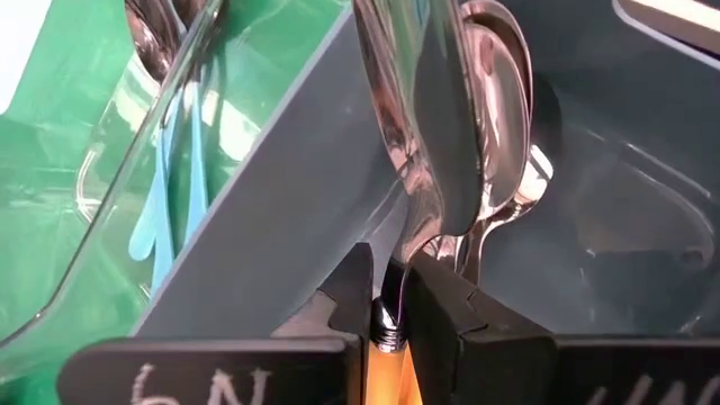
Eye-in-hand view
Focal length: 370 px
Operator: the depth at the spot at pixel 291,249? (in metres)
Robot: 0.152 m
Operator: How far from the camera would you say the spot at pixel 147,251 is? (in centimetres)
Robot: 23.3 cm
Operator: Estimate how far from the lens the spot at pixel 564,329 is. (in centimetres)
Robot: 13.8 cm
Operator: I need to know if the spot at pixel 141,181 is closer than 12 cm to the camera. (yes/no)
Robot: No
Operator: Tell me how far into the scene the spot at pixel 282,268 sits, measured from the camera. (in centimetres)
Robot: 15.6 cm
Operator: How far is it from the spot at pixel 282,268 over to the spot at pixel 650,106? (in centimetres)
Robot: 14.2 cm
